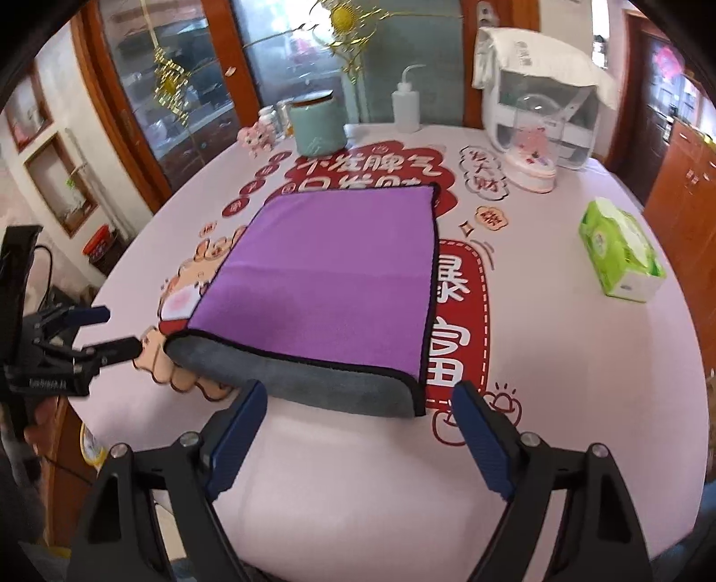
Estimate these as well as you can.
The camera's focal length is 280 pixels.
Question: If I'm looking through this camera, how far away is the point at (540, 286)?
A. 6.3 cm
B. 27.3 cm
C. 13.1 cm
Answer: B

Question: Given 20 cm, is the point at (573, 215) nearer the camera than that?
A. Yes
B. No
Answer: B

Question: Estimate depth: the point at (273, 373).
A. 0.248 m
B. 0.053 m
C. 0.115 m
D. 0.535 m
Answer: A

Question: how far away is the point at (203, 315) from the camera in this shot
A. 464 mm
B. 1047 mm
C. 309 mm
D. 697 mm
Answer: C

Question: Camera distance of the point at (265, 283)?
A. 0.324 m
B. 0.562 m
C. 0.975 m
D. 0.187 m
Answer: A

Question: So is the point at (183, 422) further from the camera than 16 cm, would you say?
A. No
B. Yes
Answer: B

